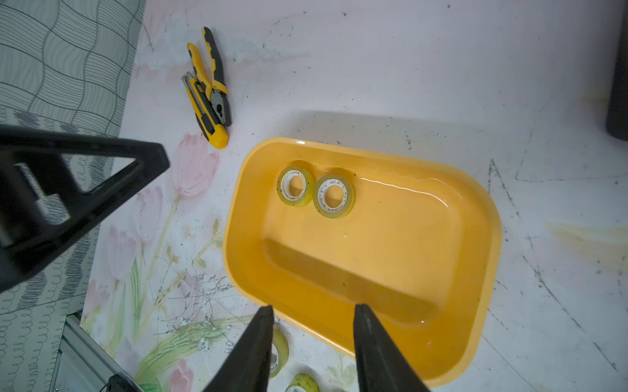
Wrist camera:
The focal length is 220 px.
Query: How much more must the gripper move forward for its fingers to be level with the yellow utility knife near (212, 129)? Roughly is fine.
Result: Approx. 28 cm.
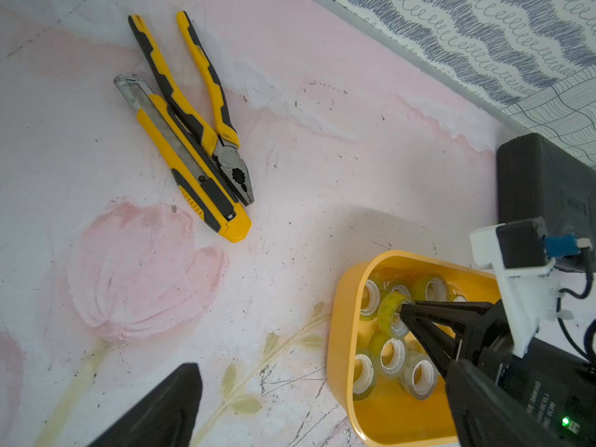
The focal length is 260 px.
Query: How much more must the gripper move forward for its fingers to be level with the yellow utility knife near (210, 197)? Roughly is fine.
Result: Approx. 15 cm.
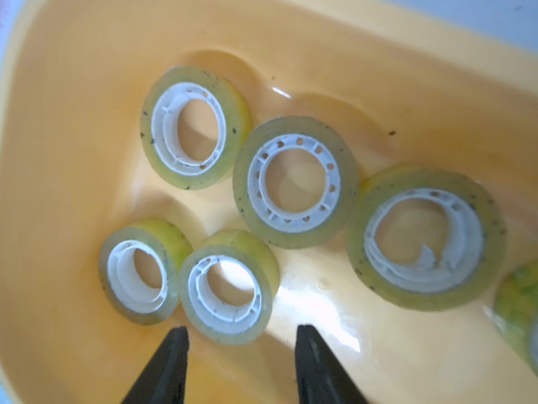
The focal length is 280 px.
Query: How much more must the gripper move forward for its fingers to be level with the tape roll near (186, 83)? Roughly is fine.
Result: Approx. 6 cm.
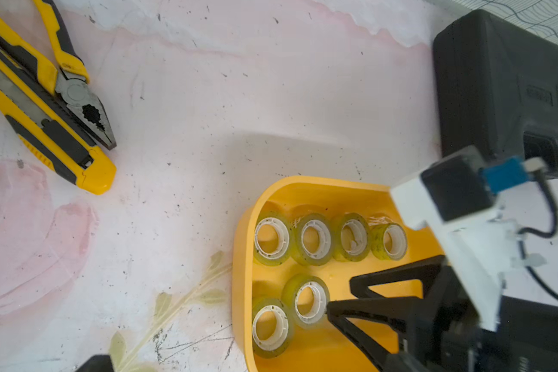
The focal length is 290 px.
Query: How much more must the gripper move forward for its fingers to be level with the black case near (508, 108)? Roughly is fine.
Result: Approx. 31 cm.
